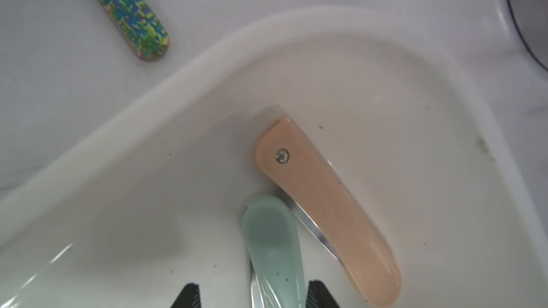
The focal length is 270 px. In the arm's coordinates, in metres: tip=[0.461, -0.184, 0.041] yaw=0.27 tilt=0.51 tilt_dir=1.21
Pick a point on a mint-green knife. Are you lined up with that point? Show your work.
Mint-green knife: at (279, 274)
Where the gripper would land: (226, 263)
Offset right in the picture ≈ 0.020 m
Offset up in the picture ≈ -0.003 m
Picture right, in the arm's axes = (cos(yaw), sin(yaw)) = (cos(0.27), sin(0.27)) = (0.964, 0.267)
Picture up, in the arm's axes = (-sin(yaw), cos(yaw)) = (-0.267, 0.964)
Move = offset right × picture right + offset up × picture up = 0.020 × (0.964, 0.267) + (-0.003) × (-0.267, 0.964) = (0.020, 0.002) m
New position = tip + move = (0.461, -0.184) + (0.020, 0.002) = (0.481, -0.182) m
Distance to move = √(0.020² + 0.002²) = 0.02010 m
Lined up (within 0.02 m)? 0.02010 ≥ 0.02, so no
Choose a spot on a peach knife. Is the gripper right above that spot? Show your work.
Peach knife: at (324, 215)
Where the gripper would land: (226, 263)
Offset right in the picture ≈ 0.042 m
Offset up in the picture ≈ 0.017 m
Picture right, in the arm's axes = (cos(yaw), sin(yaw)) = (cos(0.27), sin(0.27)) = (0.964, 0.267)
Picture up, in the arm's axes = (-sin(yaw), cos(yaw)) = (-0.267, 0.964)
Move = offset right × picture right + offset up × picture up = 0.042 × (0.964, 0.267) + 0.017 × (-0.267, 0.964) = (0.036, 0.028) m
New position = tip + move = (0.461, -0.184) + (0.036, 0.028) = (0.497, -0.156) m
Distance to move = √(0.036² + 0.028²) = 0.046 m
Lined up (within 0.02 m)? 0.046 ≥ 0.02, so no
